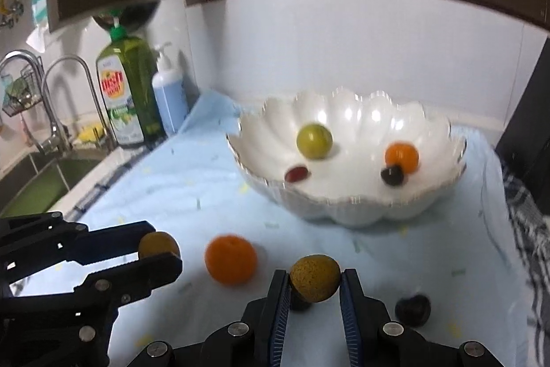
Question: Looking at the small speckled fruit located at <314, 275> and the green fruit located at <314, 141>, which would measure shorter in length if you took a ruler to it?
Answer: The small speckled fruit.

Question: Direction check: does moving the orange located at <230, 255> to the green fruit located at <314, 141> mean going left or right in the image?
Answer: Right.

Question: Going by the image alone, is the orange located at <230, 255> on the right or the left of the dark fruit located at <412, 311>?
Answer: Left.

Question: Imagine someone sliding the orange located at <230, 255> over to the white scalloped bowl located at <346, 189>. Right or left, in the image?
Answer: Right.

